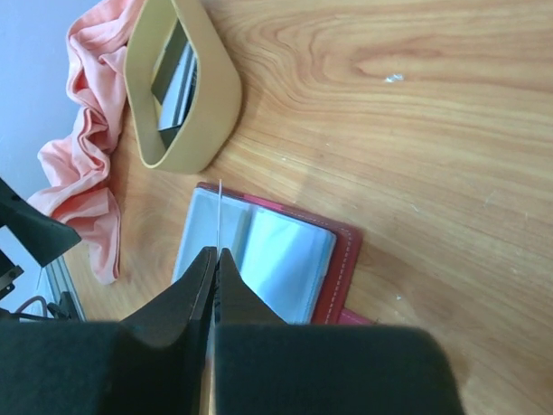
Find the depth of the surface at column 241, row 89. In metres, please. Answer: 0.288
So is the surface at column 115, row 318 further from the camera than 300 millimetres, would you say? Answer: yes
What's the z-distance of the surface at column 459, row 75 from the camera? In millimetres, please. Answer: 175
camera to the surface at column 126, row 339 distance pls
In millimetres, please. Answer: 36
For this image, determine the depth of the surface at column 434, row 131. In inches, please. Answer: 7.1
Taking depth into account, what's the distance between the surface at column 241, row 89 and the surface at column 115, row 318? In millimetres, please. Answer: 293
